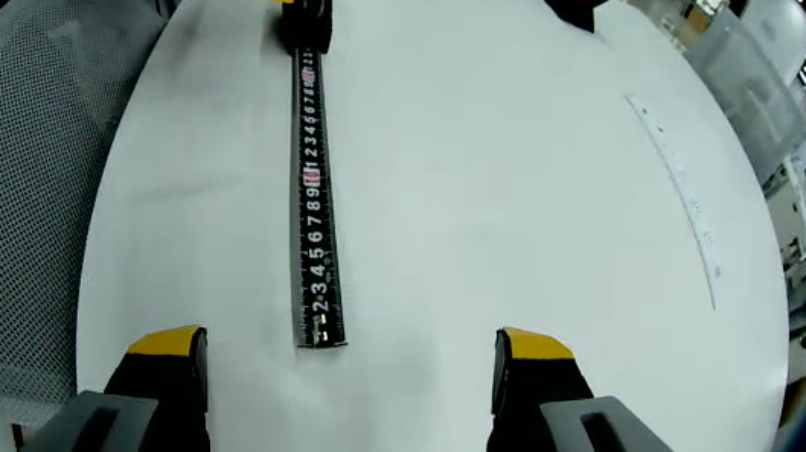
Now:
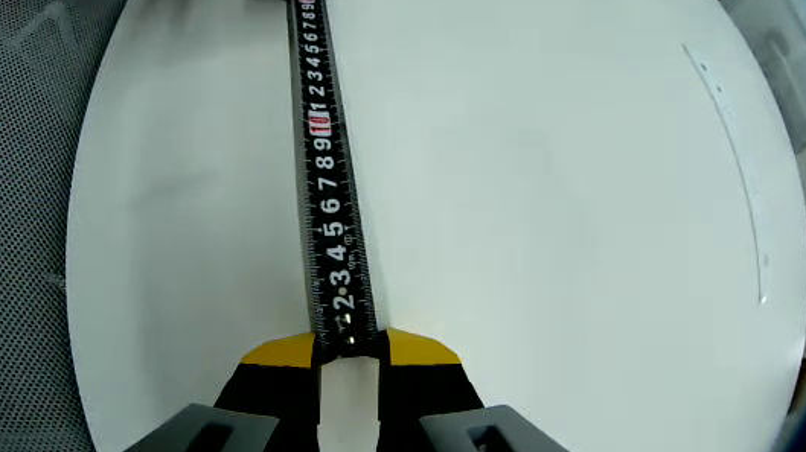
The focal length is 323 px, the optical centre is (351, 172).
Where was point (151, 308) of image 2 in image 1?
[160, 271]
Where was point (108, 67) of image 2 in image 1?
[140, 85]
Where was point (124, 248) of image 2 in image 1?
[143, 224]
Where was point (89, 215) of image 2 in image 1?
[113, 196]
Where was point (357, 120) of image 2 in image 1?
[337, 148]
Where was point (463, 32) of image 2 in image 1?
[425, 90]
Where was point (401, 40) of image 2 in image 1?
[376, 93]
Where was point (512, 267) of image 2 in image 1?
[449, 259]
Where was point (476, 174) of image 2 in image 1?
[422, 191]
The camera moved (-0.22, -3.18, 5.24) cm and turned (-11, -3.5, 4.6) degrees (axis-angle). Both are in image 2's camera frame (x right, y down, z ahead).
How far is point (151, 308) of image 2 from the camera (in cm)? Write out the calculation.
In image 1: (160, 271)
Lens distortion: too large to triangulate
Estimated depth ≈ 12.7 cm
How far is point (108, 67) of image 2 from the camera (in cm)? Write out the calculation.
In image 1: (140, 85)
Lens distortion: too large to triangulate
Estimated depth ≈ 18.7 cm
